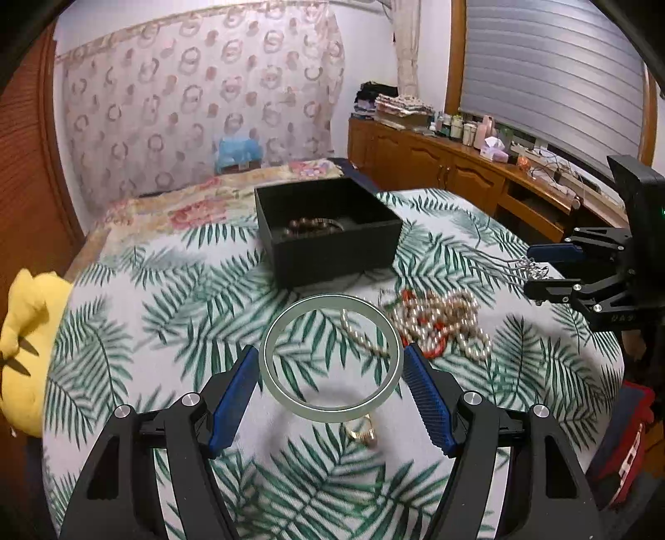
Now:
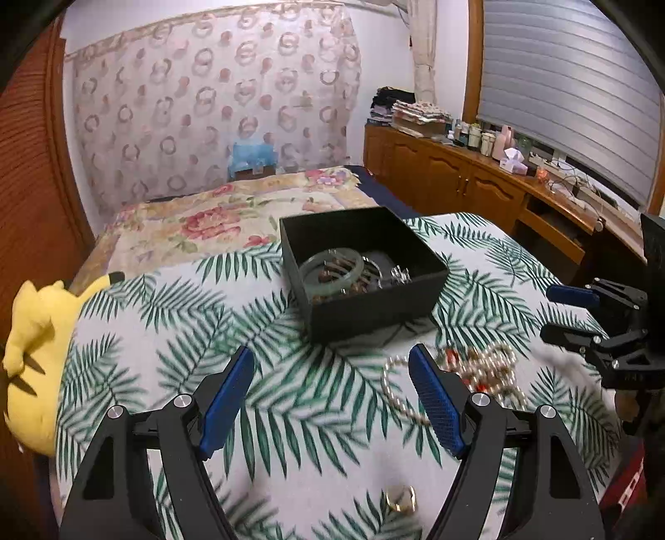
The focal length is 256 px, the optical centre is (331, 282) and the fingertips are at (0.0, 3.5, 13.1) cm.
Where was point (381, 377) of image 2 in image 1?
[341, 314]
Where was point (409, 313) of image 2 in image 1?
[369, 263]
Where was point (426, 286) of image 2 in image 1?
[381, 235]
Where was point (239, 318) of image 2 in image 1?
[216, 272]
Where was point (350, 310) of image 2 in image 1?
[311, 254]
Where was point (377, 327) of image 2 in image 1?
[339, 274]
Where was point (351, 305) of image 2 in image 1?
[310, 247]
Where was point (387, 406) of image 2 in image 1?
[346, 339]
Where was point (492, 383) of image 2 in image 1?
[451, 321]
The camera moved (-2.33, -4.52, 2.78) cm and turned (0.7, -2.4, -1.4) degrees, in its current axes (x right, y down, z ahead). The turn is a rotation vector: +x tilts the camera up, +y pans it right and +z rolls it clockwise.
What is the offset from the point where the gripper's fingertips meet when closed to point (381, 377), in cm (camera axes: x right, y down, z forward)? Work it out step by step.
In image 1: (341, 314)
Lens distortion: too large to triangulate
Estimated depth: about 19.3 cm
Right of the camera: about 4.0 cm
Down from the camera: about 7.6 cm
From the fingertips = (right, down, depth) - fingertips = (4.0, 7.6, 19.3) - (0.0, 3.5, 13.1) = (4.0, 4.1, 6.2) cm
Would closing now pinch that exact spot? no
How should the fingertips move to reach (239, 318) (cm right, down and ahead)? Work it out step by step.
In image 1: (216, 272)
Lens distortion: too large to triangulate
Estimated depth: about 23.3 cm
Right of the camera: about -8.9 cm
Down from the camera: about 3.4 cm
From the fingertips = (right, down, depth) - fingertips = (-8.9, 3.4, 23.3) - (0.0, 3.5, 13.1) = (-8.9, -0.1, 10.2) cm
Would closing now pinch that exact spot? no
